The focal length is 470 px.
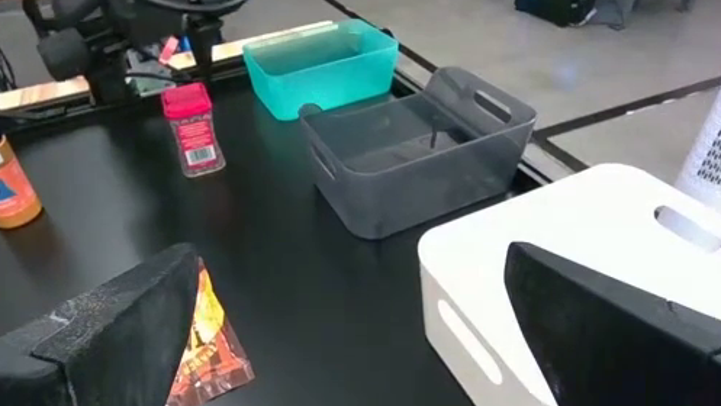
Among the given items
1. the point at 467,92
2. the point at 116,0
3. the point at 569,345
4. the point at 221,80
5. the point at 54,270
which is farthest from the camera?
the point at 221,80

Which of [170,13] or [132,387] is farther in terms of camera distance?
[170,13]

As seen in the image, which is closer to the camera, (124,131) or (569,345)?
(569,345)

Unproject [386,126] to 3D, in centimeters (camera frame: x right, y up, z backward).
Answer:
(2.8, 8.4, -52.2)

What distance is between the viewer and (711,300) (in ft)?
1.037

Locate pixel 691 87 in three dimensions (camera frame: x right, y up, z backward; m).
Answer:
(1.613, 0.567, -2.427)

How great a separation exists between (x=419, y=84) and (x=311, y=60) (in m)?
0.162

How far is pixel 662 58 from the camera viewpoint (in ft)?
8.813

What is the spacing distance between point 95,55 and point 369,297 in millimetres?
323

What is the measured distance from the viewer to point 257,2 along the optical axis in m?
3.803

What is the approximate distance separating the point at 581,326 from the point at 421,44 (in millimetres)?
3068

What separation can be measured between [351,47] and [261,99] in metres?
0.166

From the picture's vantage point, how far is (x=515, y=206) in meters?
0.340

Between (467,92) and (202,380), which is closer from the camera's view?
(202,380)

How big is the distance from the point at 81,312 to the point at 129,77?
66.2cm

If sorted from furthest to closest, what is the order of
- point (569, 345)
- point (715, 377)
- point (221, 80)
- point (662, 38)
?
point (662, 38), point (221, 80), point (569, 345), point (715, 377)

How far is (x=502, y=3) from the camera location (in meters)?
3.495

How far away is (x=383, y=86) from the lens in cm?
63.7

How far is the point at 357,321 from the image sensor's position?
365mm

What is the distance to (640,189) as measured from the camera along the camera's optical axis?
363 millimetres

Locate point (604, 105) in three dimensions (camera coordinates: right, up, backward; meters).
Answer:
(1.143, 0.463, -2.308)

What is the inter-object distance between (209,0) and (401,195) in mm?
255

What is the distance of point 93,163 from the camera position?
53.6cm
